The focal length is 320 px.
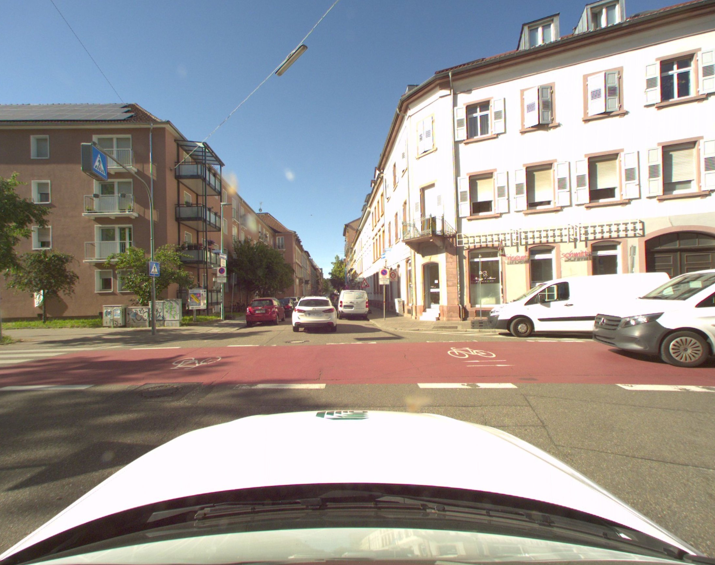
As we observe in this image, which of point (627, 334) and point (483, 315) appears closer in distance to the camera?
point (627, 334)

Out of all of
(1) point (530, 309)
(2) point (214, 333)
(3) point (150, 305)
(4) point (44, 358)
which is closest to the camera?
(4) point (44, 358)

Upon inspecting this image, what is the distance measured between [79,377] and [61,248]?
61.6 ft

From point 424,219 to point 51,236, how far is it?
2255 centimetres

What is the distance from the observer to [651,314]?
6587mm

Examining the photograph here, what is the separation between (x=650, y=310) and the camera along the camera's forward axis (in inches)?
261

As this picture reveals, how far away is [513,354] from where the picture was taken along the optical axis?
728cm

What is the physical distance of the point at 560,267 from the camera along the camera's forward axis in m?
14.8

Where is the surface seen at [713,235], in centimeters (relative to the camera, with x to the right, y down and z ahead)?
(1390, -179, 1339)

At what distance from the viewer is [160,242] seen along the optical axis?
19.0m

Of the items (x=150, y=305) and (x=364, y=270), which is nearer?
(x=150, y=305)

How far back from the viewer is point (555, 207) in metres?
14.8

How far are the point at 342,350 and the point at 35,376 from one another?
6191 mm

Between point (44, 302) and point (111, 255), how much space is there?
7782 millimetres

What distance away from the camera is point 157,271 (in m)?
12.9

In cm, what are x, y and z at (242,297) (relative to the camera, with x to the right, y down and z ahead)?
(-1306, 168, 3486)

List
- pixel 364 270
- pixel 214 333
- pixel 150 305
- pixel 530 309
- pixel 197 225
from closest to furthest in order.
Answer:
pixel 530 309
pixel 214 333
pixel 150 305
pixel 197 225
pixel 364 270

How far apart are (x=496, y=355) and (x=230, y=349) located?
6.69 metres

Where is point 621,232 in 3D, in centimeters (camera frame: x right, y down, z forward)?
(1096, -204, 1404)

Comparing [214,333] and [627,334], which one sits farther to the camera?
[214,333]

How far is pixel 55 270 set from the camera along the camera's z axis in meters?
16.0

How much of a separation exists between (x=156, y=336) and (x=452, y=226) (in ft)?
46.9

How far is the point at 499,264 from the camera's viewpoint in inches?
612
